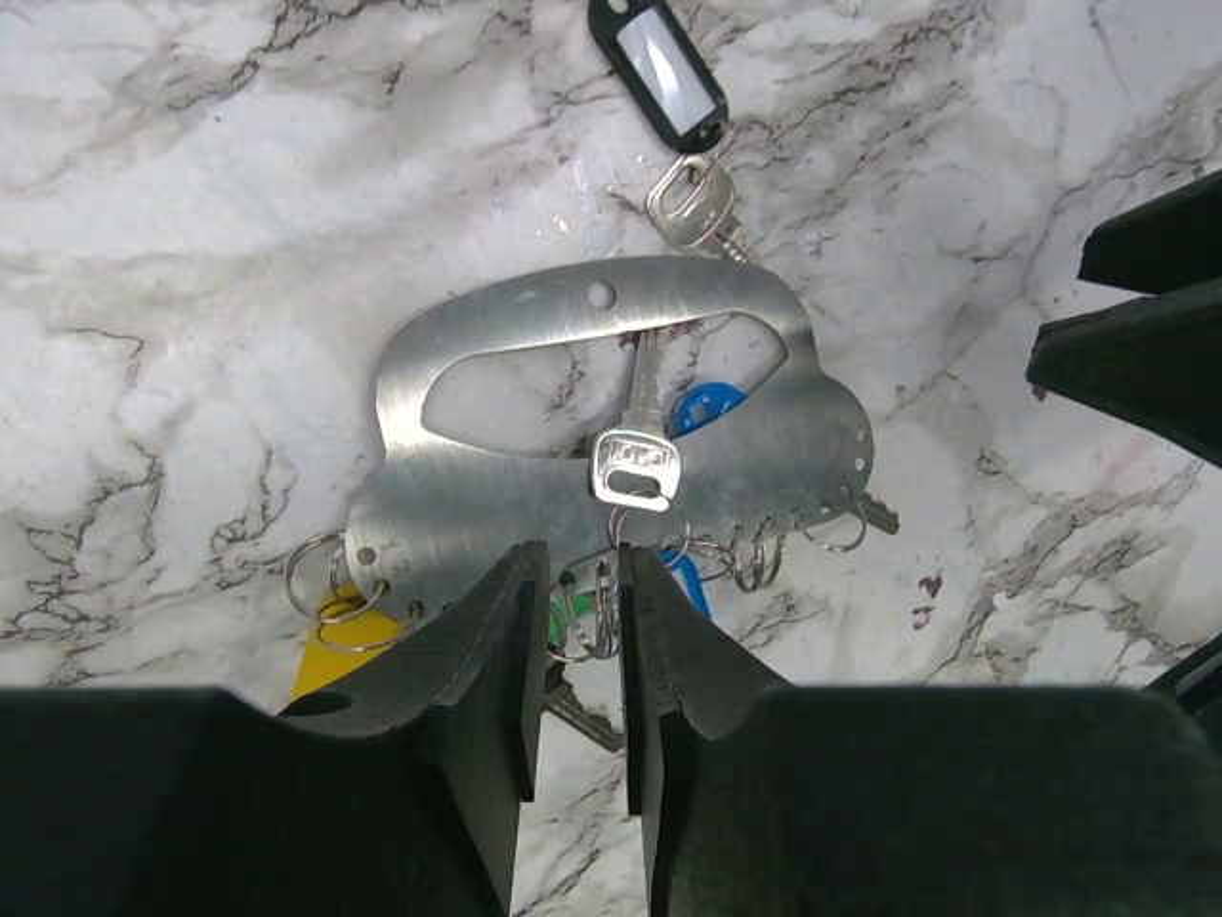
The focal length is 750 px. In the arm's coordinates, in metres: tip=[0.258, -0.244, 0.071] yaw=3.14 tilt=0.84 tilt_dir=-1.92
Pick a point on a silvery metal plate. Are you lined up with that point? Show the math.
Silvery metal plate: at (447, 505)
Going straight down, the gripper lands at: (519, 520)
Gap right in the picture ~ -0.019 m
Gap up in the picture ~ 0.005 m
Picture right, in the arm's axes = (cos(yaw), sin(yaw)) = (cos(3.14), sin(3.14)) = (-1.000, 0.002)
Picture up, in the arm's axes = (-sin(yaw), cos(yaw)) = (-0.002, -1.000)
Move = gap right * picture right + gap up * picture up = -0.019 * (-1.000, 0.002) + 0.005 * (-0.002, -1.000) = (0.019, -0.005) m
Goal = tip + move = (0.258, -0.244) + (0.019, -0.005) = (0.277, -0.249) m
Length of the move = sqrt(0.019**2 + (-0.005)**2) = 0.01965 m
Lined up (within 0.02 m)? 0.01965 < 0.02, so yes
